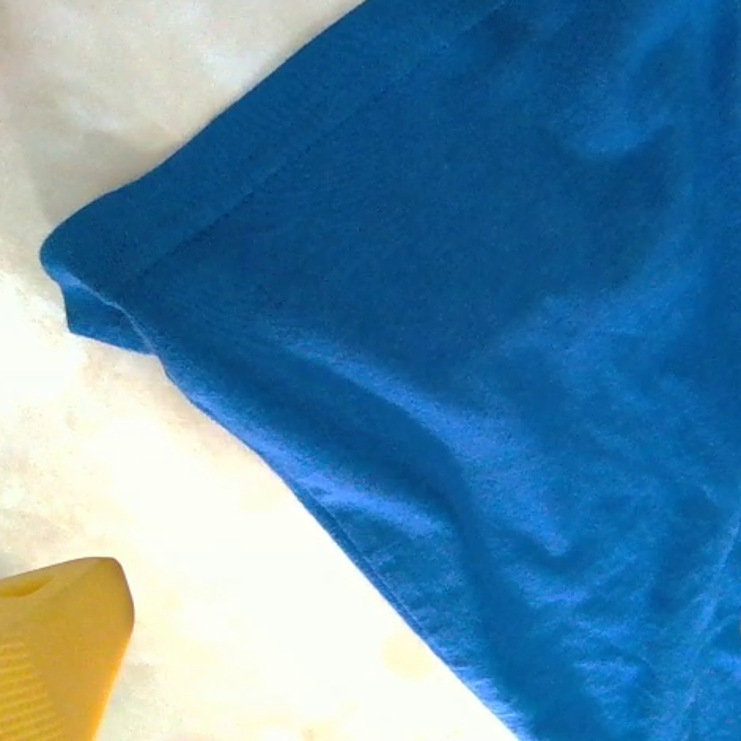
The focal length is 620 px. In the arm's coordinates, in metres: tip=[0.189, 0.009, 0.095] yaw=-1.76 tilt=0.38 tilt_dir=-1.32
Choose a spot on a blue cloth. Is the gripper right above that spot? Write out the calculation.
Blue cloth: pixel (556, 276)
Going straight down, the gripper lands at: (339, 423)
Gap right in the picture ≈ 0.063 m
Gap up in the picture ≈ 0.034 m
Picture right, in the arm's axes = (cos(yaw), sin(yaw)) = (cos(-1.76), sin(-1.76)) = (-0.188, -0.982)
Picture up, in the arm's axes = (-sin(yaw), cos(yaw)) = (0.982, -0.188)
Move = gap right × picture right + gap up × picture up = 0.063 × (-0.188, -0.982) + 0.034 × (0.982, -0.188) = (0.022, -0.068) m
Goal = tip + move = (0.189, 0.009) + (0.022, -0.068) = (0.211, -0.059) m
Length of the move = √(0.022² + (-0.068)²) = 0.071 m
Lined up (within 0.02 m)? 0.071 ≥ 0.02, so no
